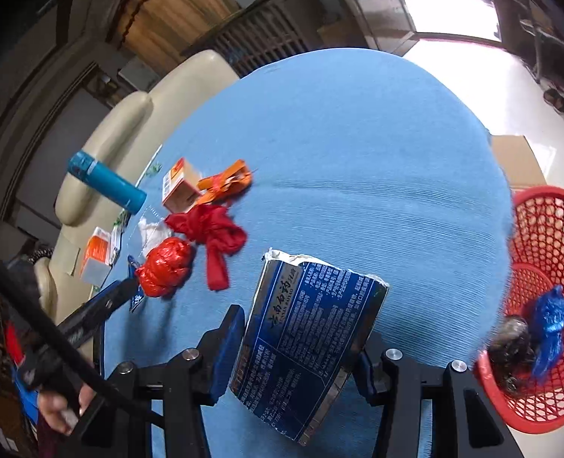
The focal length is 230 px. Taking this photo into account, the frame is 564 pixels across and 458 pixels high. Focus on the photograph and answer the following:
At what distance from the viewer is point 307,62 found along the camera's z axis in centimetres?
40.0

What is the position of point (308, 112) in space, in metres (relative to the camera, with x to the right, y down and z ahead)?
(0.034, -0.158, 0.283)

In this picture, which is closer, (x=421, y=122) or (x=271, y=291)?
(x=271, y=291)

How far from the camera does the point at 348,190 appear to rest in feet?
0.612

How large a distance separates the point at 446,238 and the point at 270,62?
2348 millimetres

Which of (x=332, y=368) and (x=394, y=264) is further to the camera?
(x=394, y=264)

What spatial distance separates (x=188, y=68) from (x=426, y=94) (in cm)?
88.8

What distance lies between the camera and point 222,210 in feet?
0.744

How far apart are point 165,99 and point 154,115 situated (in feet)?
0.249

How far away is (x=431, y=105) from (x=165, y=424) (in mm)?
302

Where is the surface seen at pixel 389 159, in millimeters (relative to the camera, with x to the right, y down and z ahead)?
(92, -62, 179)

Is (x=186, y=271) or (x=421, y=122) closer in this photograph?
(x=421, y=122)

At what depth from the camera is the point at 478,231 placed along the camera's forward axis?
11.3cm

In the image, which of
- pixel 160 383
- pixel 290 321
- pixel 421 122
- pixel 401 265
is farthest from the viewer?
pixel 421 122

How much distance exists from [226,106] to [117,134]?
42.6cm

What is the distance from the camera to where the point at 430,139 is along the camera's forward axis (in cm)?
16.6

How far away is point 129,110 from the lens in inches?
23.27

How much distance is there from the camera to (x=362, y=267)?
14.9 cm

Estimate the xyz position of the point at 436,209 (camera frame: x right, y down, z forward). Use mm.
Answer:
(109, -16, 138)

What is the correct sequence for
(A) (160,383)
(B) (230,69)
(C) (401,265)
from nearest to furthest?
1. (A) (160,383)
2. (C) (401,265)
3. (B) (230,69)

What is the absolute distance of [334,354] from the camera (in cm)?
7.8

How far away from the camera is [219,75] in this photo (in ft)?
2.576

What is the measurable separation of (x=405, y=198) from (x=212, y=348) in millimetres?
159
